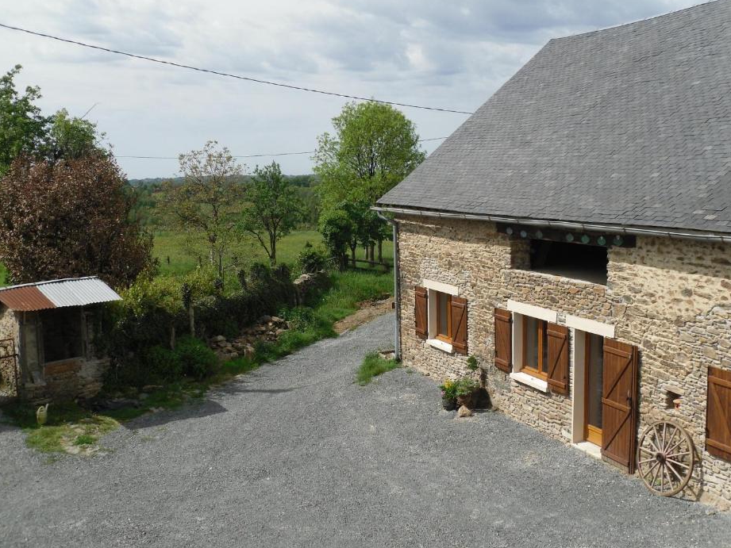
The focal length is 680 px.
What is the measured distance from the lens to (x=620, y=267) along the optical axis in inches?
378

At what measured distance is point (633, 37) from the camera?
13623 mm

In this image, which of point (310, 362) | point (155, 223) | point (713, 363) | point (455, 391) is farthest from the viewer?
point (155, 223)

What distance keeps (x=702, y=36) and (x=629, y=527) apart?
8.70 metres

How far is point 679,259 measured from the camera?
8.72 metres

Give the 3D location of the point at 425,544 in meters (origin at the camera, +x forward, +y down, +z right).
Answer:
(8.35, 3.36, 0.74)

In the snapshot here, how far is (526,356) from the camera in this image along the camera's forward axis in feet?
39.3

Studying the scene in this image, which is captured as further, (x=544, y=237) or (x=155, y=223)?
(x=155, y=223)

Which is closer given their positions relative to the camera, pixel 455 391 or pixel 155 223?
pixel 455 391

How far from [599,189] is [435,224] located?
13.0 ft

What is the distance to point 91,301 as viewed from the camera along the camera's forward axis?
511 inches

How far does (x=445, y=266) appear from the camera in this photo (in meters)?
13.5

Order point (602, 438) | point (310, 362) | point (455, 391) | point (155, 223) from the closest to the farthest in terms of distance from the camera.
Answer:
1. point (602, 438)
2. point (455, 391)
3. point (310, 362)
4. point (155, 223)

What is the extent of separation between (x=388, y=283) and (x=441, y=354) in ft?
38.0

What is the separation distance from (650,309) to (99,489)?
8428 mm

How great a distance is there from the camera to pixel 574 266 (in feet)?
39.3

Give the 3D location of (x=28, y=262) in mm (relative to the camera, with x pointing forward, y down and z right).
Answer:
(17110, -280, -8536)

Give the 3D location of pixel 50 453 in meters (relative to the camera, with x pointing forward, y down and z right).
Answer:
(11.39, 3.03, -5.33)

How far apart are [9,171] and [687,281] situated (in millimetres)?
18896

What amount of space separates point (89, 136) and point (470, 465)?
19100 mm

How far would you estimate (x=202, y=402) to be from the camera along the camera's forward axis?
47.0ft

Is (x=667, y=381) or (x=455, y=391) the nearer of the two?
(x=667, y=381)

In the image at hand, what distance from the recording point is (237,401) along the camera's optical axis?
14.4 metres
